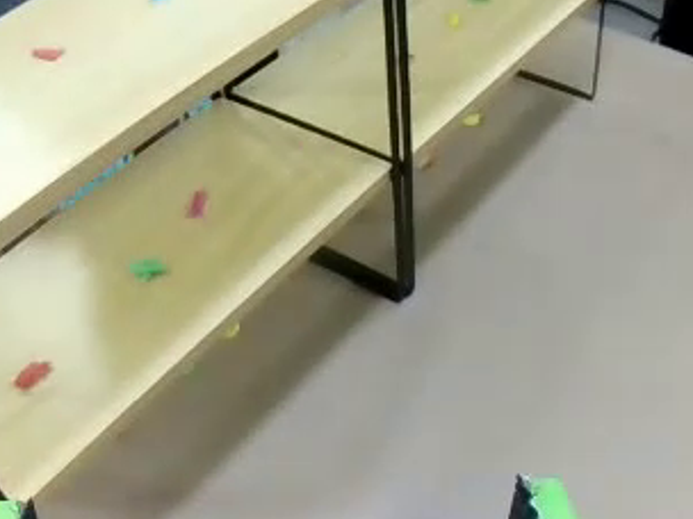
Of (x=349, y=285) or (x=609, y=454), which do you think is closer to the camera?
(x=609, y=454)

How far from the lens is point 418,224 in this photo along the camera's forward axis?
2.795ft

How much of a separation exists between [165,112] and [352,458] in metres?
0.346

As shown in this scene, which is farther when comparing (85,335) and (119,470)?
(119,470)

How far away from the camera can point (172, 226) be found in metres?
0.632

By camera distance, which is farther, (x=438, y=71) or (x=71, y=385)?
(x=438, y=71)

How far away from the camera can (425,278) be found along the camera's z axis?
0.798m

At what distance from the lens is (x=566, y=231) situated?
83.2 cm

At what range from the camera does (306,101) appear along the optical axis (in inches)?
29.24

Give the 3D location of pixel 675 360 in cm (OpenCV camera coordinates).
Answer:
(29.9, 8.8, 70.6)

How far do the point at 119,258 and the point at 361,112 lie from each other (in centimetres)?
25.3

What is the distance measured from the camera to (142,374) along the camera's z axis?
527 mm

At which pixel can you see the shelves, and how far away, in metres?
(115,62), 0.466 metres

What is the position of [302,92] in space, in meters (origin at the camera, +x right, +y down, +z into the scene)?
(-0.040, -0.155, 0.755)

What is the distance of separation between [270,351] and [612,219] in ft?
1.254

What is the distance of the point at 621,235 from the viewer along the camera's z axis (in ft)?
2.698

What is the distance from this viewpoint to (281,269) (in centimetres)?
59.4

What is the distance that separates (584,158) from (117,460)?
597 mm
